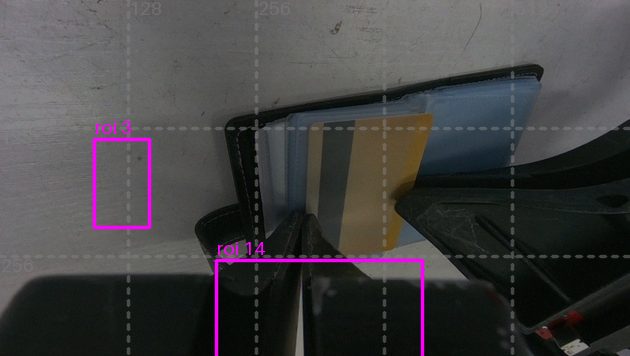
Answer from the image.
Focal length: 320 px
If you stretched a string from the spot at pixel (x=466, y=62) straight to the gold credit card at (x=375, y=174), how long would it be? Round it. 7 cm
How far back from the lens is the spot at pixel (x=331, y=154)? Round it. 13 cm
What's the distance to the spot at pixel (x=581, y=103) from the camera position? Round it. 20 cm
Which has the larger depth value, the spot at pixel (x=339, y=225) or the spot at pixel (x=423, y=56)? the spot at pixel (x=339, y=225)
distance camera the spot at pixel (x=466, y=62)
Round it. 14 cm
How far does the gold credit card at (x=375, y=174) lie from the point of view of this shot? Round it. 15 cm
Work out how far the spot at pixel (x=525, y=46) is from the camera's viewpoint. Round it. 15 cm
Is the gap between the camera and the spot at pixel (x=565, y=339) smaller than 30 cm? yes
